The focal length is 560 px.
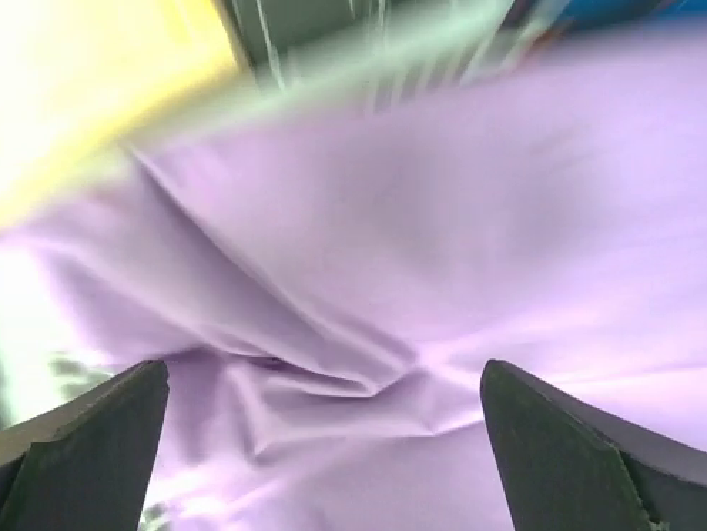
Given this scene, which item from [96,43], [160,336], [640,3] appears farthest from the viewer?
[96,43]

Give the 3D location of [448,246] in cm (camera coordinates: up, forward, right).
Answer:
(0.6, 16.8, 2.8)

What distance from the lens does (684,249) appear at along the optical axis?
162 mm

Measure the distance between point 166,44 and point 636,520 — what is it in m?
0.251

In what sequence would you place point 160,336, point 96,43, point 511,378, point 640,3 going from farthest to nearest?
point 96,43 → point 160,336 → point 640,3 → point 511,378

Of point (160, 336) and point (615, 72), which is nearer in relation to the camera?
point (615, 72)

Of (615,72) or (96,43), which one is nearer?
(615,72)

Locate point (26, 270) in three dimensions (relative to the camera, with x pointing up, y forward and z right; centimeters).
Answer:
(-0.1, 16.3, -9.8)

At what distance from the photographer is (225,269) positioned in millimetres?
169

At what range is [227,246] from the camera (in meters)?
0.165

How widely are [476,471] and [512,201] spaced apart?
0.396ft

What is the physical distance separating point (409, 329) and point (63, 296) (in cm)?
11.6

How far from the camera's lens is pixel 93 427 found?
100 mm

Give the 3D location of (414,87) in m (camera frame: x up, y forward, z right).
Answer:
(0.047, 0.153, 0.016)

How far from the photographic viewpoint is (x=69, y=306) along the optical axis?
17.2 centimetres

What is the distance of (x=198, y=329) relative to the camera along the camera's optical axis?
18.0 cm

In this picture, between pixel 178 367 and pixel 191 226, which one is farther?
pixel 178 367

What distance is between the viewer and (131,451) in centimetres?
12.0

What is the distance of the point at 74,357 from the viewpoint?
0.709ft

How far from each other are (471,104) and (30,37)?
0.252 metres

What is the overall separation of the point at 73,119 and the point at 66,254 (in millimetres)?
116

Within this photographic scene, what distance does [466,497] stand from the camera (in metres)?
0.220

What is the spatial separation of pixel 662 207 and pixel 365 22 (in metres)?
0.168
